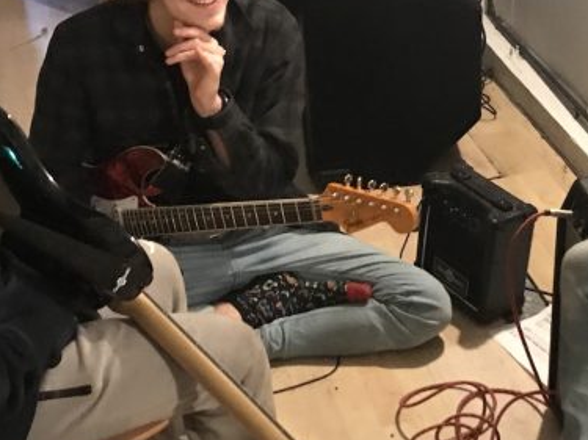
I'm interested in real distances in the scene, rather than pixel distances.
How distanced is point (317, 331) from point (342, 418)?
7.1 inches

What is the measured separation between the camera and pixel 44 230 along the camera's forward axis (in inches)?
55.2

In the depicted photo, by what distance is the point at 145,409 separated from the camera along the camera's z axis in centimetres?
139

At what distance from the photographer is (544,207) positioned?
2547 mm

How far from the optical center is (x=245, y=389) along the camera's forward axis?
146 centimetres

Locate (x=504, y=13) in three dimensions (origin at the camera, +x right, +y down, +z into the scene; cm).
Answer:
(57, -56, 318)

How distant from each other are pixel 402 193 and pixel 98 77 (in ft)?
1.77

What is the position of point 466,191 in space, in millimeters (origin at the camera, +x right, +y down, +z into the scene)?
(312, -51, 2110)

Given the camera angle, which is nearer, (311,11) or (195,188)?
(195,188)

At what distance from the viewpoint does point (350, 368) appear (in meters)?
2.12

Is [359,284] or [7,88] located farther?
[7,88]

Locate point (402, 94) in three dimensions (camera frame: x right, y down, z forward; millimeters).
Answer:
(239, -276, 2595)

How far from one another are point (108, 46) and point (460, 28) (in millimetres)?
891

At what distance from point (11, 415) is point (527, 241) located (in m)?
1.11

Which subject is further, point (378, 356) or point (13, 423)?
point (378, 356)

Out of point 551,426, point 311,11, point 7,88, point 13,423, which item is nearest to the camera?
point 13,423

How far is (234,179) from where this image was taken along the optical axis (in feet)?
6.53

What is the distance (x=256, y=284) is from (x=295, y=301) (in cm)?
8

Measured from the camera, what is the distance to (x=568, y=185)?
2.61 m

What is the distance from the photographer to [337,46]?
2548mm

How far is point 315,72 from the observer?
2.57 meters

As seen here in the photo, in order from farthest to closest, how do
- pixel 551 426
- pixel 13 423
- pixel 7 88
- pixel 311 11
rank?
pixel 7 88 → pixel 311 11 → pixel 551 426 → pixel 13 423

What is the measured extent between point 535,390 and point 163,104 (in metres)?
0.81
